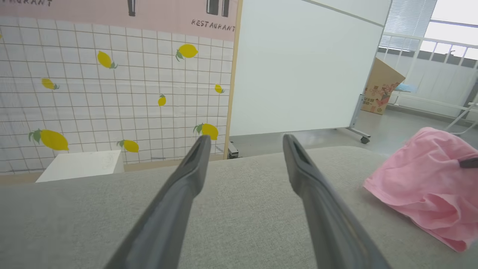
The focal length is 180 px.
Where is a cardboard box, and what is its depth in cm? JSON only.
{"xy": [385, 79], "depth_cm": 206.6}
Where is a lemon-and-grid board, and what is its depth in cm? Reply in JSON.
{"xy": [110, 88], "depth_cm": 64.9}
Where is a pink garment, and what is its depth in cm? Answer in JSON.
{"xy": [420, 183], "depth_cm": 27.4}
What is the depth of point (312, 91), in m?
1.169
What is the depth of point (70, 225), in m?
0.206
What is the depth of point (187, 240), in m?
0.206
